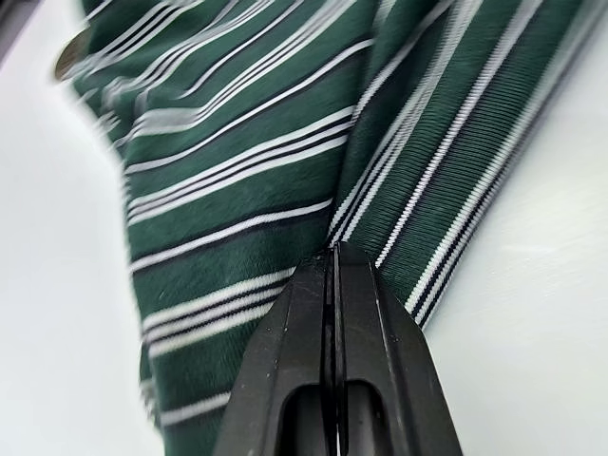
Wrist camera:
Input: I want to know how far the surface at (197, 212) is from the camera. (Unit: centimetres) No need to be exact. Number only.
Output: 10
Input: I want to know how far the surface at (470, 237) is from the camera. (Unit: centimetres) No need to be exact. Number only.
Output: 9
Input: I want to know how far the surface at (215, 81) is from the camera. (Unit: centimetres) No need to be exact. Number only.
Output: 14
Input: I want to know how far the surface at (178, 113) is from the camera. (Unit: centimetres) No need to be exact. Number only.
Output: 14
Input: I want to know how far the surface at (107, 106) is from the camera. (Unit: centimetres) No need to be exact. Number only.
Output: 17
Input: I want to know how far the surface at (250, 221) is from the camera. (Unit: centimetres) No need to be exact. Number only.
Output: 9
